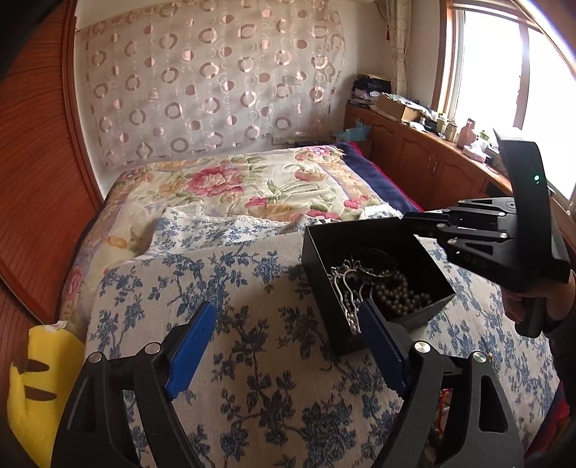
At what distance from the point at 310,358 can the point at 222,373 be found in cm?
8.4

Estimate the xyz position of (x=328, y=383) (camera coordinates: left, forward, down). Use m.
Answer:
(-0.037, 0.170, 0.125)

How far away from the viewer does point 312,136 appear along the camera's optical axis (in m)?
1.930

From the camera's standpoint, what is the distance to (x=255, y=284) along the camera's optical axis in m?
0.248

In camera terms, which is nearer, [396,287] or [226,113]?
[396,287]

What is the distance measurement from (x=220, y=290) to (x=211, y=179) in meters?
0.904

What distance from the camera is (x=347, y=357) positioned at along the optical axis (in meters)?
0.189

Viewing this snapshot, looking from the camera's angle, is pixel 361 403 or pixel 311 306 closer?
pixel 361 403

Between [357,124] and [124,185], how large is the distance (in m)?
1.884

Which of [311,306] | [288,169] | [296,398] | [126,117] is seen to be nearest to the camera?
[296,398]

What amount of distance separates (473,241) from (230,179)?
1.022m

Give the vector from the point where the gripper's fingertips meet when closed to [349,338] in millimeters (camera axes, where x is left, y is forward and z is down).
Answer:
(-48, 25, 37)

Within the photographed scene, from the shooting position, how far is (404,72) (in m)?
1.333

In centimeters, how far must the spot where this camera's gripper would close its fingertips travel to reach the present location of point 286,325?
9.5

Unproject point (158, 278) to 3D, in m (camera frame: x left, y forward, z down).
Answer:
(0.162, 0.244, 0.042)

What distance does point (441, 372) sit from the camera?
52mm

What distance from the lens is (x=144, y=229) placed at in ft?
2.285

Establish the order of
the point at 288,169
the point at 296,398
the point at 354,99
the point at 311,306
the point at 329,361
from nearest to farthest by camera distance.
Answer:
1. the point at 296,398
2. the point at 329,361
3. the point at 311,306
4. the point at 288,169
5. the point at 354,99

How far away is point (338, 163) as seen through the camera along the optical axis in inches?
46.86

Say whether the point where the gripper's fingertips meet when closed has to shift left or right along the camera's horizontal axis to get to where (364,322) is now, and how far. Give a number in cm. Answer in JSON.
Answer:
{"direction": "right", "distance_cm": 4.0}

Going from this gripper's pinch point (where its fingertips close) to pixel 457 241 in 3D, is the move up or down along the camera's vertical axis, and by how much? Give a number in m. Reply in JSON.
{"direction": "up", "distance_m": 0.038}

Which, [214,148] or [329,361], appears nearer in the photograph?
[329,361]

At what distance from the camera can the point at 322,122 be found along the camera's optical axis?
1.877m

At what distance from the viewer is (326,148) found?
1.320 metres

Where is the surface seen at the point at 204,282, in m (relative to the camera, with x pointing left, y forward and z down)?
(0.098, 0.246, 0.044)

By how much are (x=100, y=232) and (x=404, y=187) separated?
188.3 centimetres

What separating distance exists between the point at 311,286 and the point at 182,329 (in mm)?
175
